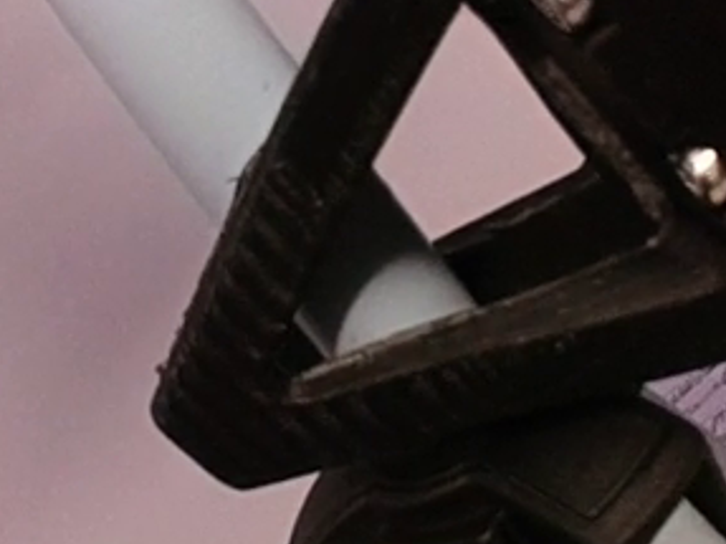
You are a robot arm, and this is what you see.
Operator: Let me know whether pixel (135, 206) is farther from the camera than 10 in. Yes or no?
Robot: Yes.
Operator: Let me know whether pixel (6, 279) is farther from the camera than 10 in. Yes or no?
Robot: Yes.
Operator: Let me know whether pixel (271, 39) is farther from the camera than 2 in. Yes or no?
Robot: Yes.
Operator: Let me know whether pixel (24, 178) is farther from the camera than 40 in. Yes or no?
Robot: No.
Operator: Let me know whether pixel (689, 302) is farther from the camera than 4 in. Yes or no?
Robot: No.
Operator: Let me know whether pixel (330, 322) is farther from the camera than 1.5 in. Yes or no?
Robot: Yes.
